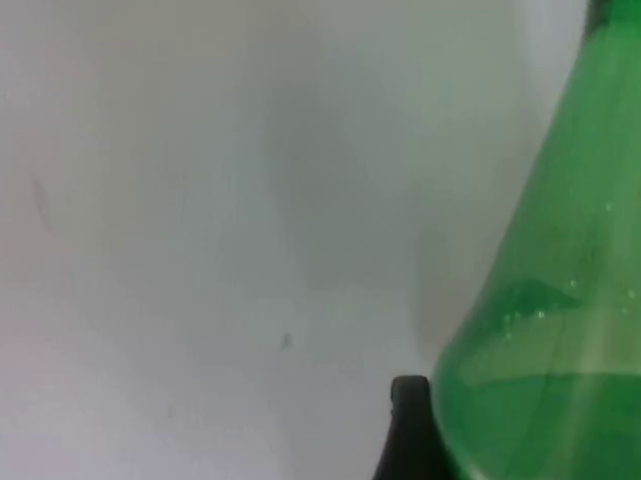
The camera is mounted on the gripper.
> what's the real distance the spot at pixel (196, 106) to the spot at pixel (44, 273)
Answer in a sentence.
The distance separating the spot at pixel (196, 106) and the spot at pixel (44, 273) is roughly 2.0 in.
> Looking at this photo, what's the depth of the spot at pixel (19, 336)? Tell me briefly.
The spot at pixel (19, 336) sits 5.7 in from the camera.
> How far apart are the spot at pixel (170, 304) and the spot at pixel (418, 107) in real space, point to point? Answer in a sentence.
Measured in 3D, the distance from the spot at pixel (170, 304) to the spot at pixel (418, 107) is 2.8 in.
> What's the spatial distance between the spot at pixel (19, 336) and the spot at pixel (87, 276)? Answer in a sentence.
The vector from the spot at pixel (19, 336) to the spot at pixel (87, 276) has a length of 0.8 in.
